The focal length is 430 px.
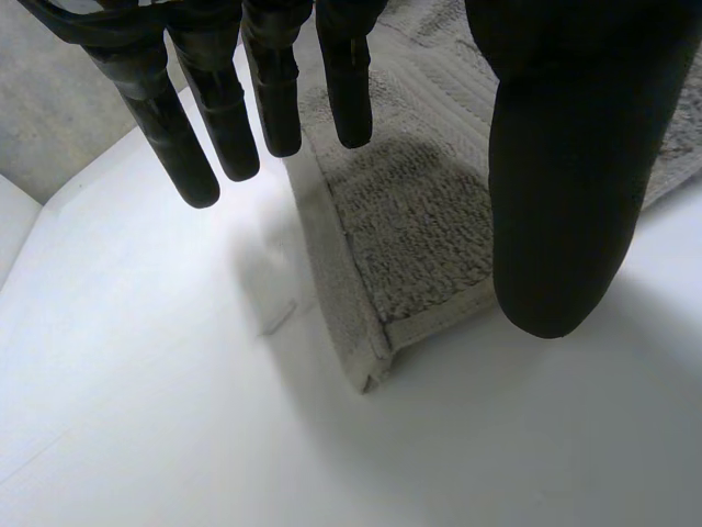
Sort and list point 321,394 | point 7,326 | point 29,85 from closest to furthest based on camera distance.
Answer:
point 321,394, point 7,326, point 29,85

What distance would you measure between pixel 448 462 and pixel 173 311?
0.497ft

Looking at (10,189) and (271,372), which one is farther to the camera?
(10,189)

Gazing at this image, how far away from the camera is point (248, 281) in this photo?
0.601 ft

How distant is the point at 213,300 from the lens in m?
0.19

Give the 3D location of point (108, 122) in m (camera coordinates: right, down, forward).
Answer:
(-0.340, -0.202, 0.596)

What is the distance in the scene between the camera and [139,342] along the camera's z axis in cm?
20.3

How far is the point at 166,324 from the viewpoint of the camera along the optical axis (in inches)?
7.86

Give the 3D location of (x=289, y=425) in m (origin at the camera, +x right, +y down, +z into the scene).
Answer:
(-0.019, 0.047, 0.127)

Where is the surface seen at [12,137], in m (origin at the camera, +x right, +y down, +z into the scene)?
(-0.449, -0.171, 0.565)

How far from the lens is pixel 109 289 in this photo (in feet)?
0.87

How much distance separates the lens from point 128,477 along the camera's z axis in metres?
0.15

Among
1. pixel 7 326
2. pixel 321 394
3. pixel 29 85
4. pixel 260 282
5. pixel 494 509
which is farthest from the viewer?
pixel 29 85

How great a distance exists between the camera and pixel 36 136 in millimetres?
574

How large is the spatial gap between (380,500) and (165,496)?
0.08 m

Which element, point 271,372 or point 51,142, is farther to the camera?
point 51,142

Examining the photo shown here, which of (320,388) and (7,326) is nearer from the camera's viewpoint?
(320,388)

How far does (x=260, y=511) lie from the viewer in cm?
11.5

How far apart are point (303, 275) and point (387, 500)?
0.09 m

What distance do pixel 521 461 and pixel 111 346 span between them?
201 millimetres

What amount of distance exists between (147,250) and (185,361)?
0.12 metres

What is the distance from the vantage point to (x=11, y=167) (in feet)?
1.90

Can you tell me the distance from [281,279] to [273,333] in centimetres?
2.6
